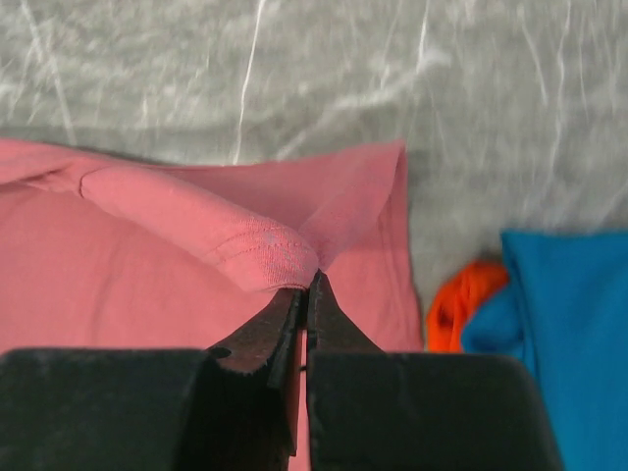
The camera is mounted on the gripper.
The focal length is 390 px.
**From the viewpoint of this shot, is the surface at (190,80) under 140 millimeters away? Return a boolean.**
False

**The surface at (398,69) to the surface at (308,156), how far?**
88 millimeters

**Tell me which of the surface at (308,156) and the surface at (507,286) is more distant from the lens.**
The surface at (308,156)

